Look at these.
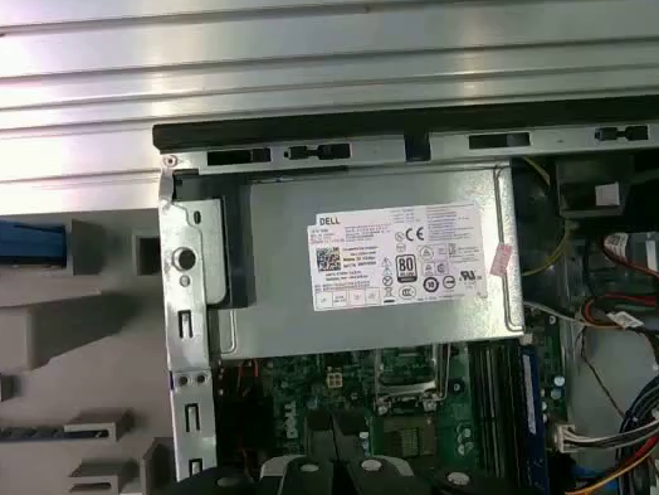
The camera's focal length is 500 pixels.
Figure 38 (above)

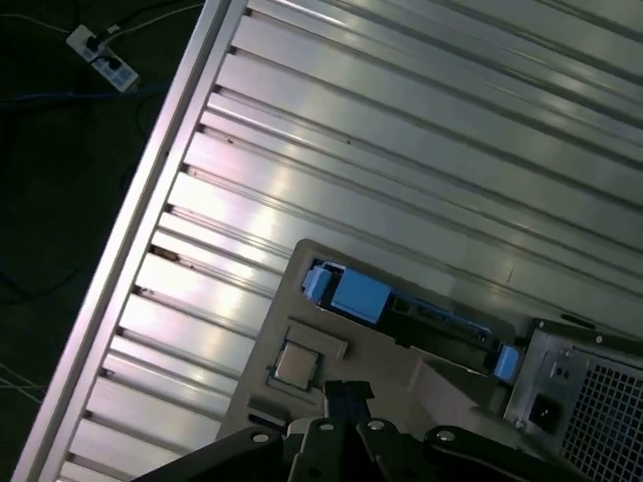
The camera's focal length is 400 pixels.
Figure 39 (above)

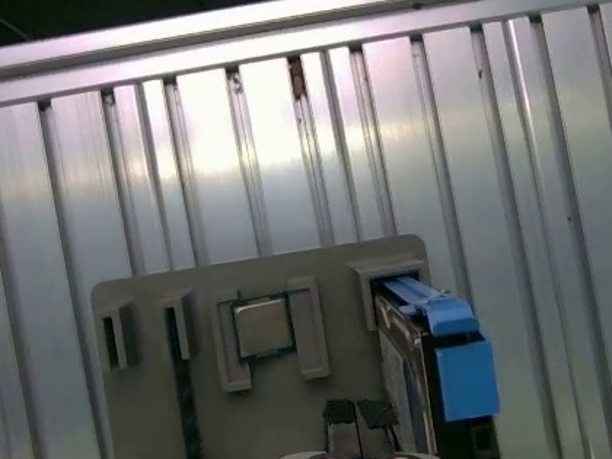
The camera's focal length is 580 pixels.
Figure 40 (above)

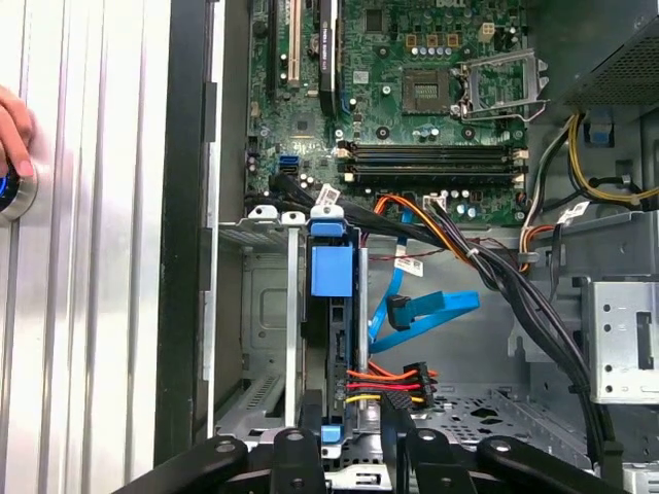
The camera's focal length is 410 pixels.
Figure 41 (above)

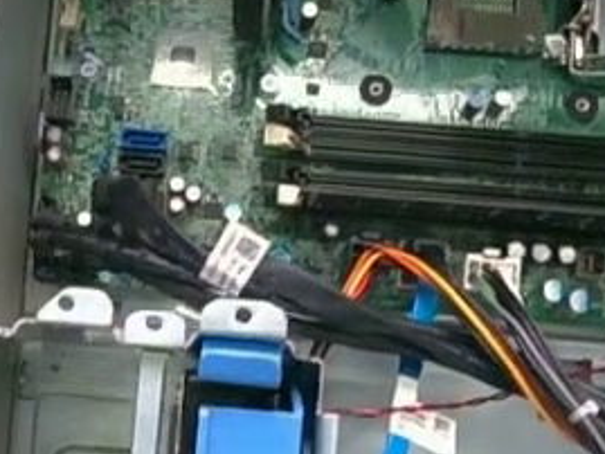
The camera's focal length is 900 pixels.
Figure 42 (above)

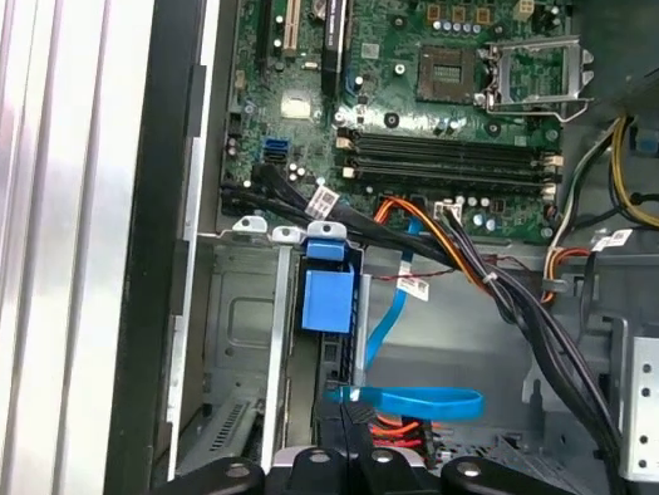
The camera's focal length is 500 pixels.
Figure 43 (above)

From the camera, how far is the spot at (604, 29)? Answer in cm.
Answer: about 33.4 centimetres
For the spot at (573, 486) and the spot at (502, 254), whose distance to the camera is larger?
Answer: the spot at (502, 254)
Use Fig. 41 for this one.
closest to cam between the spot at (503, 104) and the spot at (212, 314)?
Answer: the spot at (212, 314)
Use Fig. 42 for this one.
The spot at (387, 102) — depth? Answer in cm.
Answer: about 33.9 centimetres
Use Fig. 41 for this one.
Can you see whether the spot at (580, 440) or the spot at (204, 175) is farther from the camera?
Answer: the spot at (580, 440)
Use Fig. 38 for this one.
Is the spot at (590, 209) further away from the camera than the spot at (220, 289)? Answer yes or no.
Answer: yes
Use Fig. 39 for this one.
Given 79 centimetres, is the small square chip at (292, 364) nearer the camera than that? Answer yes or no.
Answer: yes
